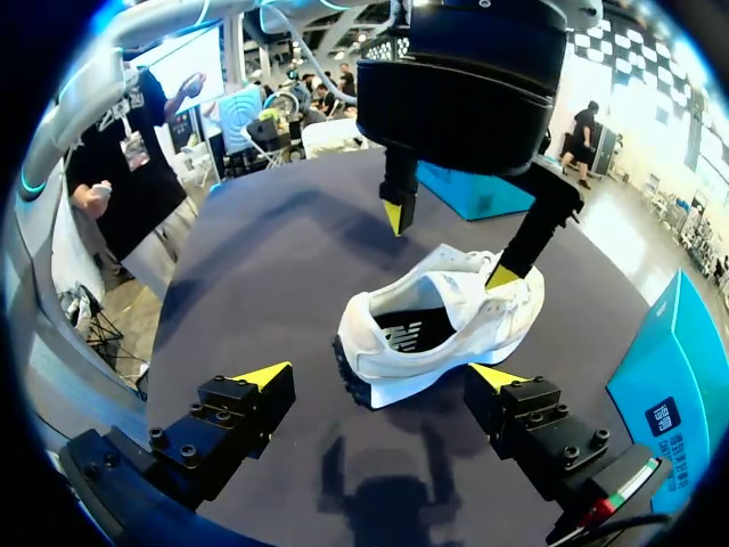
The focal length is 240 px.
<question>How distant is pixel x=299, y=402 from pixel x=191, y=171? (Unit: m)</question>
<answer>About 4.777 metres.</answer>
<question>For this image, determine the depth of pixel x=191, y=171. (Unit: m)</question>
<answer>About 2.983 metres.</answer>
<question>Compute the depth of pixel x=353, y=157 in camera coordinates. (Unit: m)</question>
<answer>About 0.754 metres.</answer>
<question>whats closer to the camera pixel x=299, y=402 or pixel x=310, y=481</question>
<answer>Pixel x=310, y=481.</answer>
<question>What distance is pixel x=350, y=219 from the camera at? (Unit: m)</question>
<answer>About 0.472 metres.</answer>
